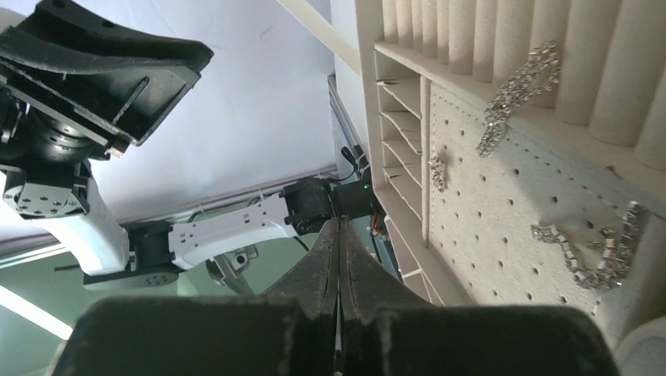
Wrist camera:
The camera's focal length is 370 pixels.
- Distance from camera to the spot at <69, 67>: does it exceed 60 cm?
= no
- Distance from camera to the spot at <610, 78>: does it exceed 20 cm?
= no
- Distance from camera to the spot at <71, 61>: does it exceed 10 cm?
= yes
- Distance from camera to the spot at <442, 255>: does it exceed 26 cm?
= no
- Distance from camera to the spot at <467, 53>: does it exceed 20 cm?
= no
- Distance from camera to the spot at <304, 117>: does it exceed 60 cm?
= yes
